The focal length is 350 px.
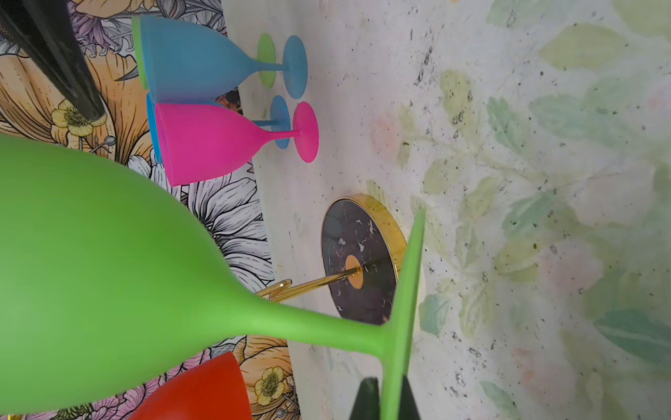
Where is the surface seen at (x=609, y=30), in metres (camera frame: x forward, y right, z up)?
(0.157, 0.140, 0.085)

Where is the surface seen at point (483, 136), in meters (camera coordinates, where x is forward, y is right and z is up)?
(0.234, 0.106, 0.049)

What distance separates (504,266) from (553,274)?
3.6cm

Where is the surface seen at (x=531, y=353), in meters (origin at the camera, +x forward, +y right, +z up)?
(0.229, 0.138, -0.093)

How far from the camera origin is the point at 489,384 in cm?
26.8

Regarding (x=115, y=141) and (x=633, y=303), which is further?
(x=115, y=141)

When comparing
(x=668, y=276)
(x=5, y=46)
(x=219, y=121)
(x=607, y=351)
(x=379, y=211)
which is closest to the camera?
(x=668, y=276)

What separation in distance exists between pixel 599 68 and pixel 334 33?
0.28 meters

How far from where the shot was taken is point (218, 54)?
0.40m

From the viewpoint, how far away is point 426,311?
0.32 meters

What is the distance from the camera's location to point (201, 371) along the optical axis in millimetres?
367

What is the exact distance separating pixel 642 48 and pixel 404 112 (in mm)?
179

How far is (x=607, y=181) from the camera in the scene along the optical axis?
6.67 inches

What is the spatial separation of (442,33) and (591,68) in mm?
114

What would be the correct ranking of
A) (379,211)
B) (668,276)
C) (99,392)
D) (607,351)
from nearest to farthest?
(99,392) < (668,276) < (607,351) < (379,211)

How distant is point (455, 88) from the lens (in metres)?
0.25

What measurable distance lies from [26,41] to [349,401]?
1.591ft

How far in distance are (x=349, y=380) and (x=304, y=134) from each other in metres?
0.32

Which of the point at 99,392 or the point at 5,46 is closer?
the point at 99,392

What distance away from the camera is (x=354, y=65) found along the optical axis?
14.07 inches

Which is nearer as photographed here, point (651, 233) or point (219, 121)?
point (651, 233)

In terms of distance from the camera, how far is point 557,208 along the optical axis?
19.6 cm

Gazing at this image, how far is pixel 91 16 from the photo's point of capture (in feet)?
2.09
